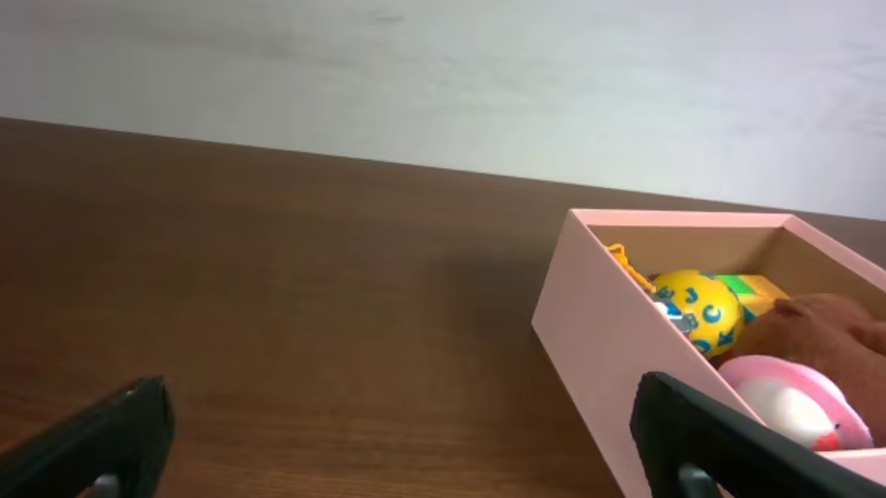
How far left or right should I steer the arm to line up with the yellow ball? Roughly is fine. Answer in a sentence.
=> Compared with the fingertips, the yellow ball sits off to the side by 20 centimeters right.
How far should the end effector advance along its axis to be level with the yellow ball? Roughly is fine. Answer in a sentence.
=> The axial distance from the jaws to the yellow ball is 21 centimeters.
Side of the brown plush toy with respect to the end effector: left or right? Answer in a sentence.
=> Relative to the end effector, the brown plush toy falls on the right.
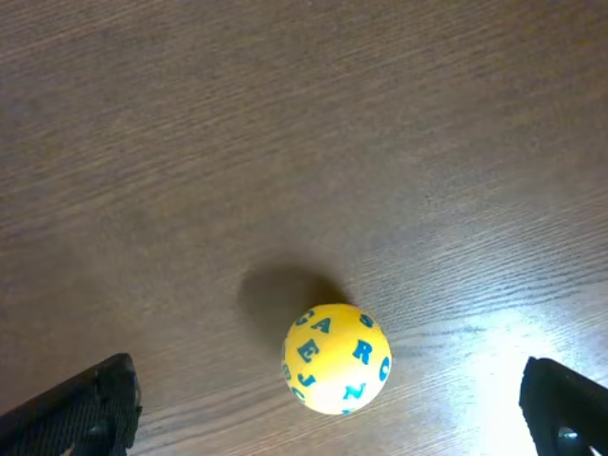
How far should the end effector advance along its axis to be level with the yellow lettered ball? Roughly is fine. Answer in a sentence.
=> The axial distance from the jaws to the yellow lettered ball is 11 centimeters.
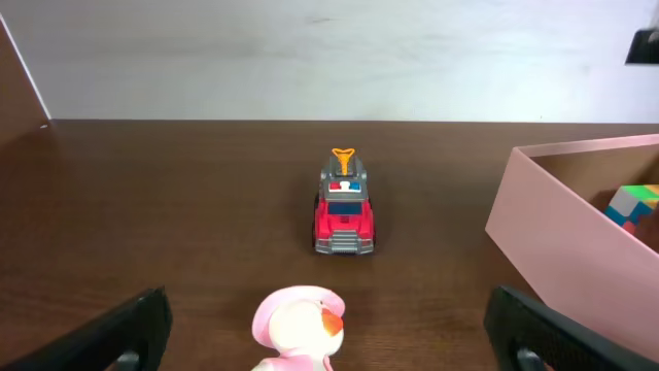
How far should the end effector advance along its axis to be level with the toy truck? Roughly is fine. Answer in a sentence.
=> The axial distance from the jaws to the toy truck is 20 centimeters.
